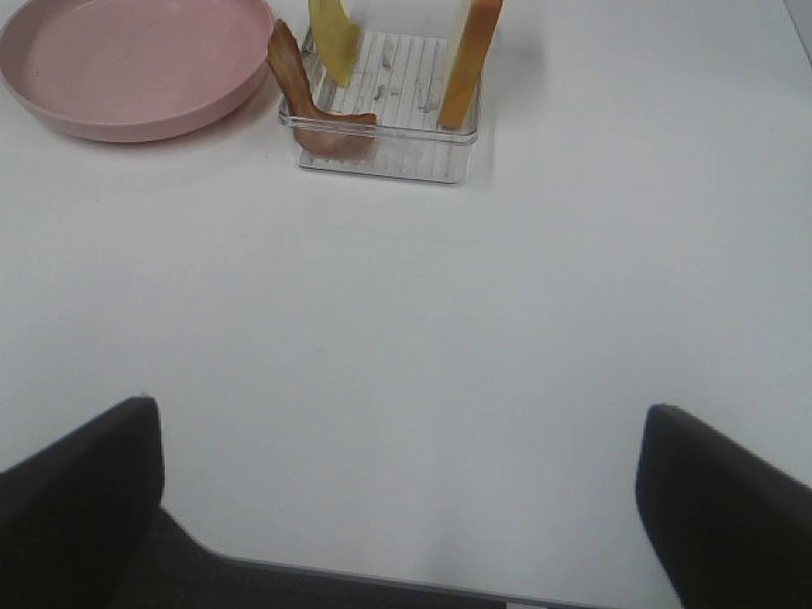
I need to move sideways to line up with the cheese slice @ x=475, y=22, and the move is five centimetres right.
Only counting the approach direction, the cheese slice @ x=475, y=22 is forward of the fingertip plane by thirty-three centimetres.
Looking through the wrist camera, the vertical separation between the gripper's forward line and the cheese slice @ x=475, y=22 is eight centimetres up.
